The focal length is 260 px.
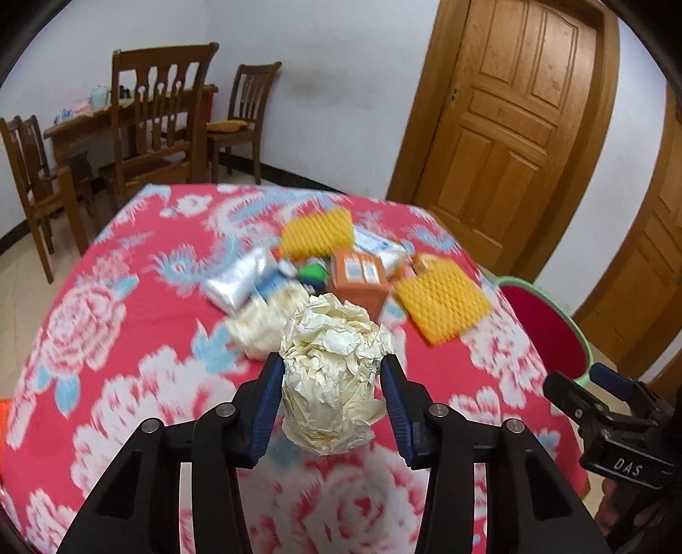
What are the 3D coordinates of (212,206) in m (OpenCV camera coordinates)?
(-0.182, -0.128, 0.349)

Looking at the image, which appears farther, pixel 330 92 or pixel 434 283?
pixel 330 92

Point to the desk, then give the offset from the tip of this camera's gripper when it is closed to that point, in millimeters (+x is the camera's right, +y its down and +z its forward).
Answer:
(128, 341), offset (-174, 7, 38)

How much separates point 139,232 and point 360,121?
139.0cm

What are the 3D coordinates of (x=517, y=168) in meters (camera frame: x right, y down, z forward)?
(1.027, -0.694, 1.098)

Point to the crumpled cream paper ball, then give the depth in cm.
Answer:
(335,371), 10.0 cm

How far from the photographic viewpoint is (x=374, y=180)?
1427mm

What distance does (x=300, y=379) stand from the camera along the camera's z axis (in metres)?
0.096

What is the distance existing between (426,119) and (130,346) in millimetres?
1480

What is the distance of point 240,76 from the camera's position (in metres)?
1.322

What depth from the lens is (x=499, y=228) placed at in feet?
4.389

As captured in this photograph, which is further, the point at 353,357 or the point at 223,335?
the point at 223,335

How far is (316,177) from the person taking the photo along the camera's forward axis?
1623 mm

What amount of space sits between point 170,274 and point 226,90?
6.867 feet

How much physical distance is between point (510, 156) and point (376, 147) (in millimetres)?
786

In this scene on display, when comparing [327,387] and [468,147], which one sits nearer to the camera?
[327,387]

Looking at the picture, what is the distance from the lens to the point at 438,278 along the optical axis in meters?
0.262

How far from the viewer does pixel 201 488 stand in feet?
0.137

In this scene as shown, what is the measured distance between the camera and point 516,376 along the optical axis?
219 millimetres
